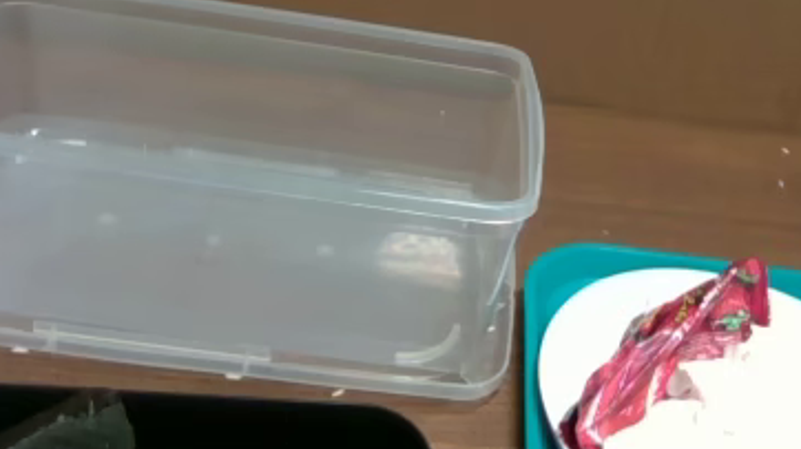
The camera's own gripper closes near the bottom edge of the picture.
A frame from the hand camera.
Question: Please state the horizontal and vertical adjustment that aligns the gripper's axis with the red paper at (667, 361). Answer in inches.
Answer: 3.2 inches right; 5.2 inches down

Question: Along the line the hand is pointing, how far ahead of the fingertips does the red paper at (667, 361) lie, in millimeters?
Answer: 168 millimeters

